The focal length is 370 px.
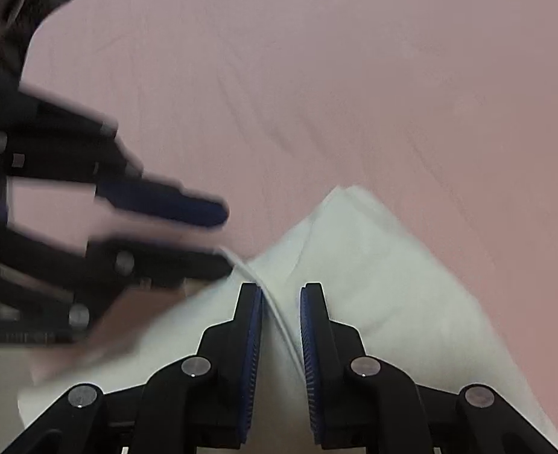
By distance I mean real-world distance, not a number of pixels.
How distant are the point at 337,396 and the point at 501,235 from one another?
0.170m

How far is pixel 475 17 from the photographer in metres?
0.268

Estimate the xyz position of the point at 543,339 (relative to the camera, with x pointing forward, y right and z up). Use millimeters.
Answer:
(161, 146, -66)

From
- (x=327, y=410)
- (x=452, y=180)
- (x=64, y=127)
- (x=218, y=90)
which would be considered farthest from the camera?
(x=218, y=90)

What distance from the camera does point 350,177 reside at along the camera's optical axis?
22.9 centimetres

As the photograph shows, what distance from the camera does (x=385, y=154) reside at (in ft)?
0.756

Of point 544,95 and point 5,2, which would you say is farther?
point 544,95

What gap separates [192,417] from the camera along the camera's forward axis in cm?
6.8

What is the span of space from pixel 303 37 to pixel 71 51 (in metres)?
0.354

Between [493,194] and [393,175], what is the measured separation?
0.216 ft

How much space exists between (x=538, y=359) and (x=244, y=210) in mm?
203

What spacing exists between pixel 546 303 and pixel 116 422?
0.213 meters

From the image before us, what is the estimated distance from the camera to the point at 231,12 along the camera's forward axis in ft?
1.163

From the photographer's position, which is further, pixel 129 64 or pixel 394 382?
pixel 129 64

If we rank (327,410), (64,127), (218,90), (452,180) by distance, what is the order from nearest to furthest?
(327,410)
(64,127)
(452,180)
(218,90)

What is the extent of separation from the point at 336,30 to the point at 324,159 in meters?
0.146

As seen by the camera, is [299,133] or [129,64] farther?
[129,64]

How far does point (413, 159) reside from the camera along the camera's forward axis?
22.4cm

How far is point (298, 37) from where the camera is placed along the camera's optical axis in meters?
0.306

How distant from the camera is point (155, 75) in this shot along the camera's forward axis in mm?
337

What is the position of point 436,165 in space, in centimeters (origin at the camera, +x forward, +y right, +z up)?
(21.9, 10.0, 3.8)

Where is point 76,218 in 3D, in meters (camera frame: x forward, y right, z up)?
(0.282, -0.172, 0.004)

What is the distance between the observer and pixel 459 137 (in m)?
0.224
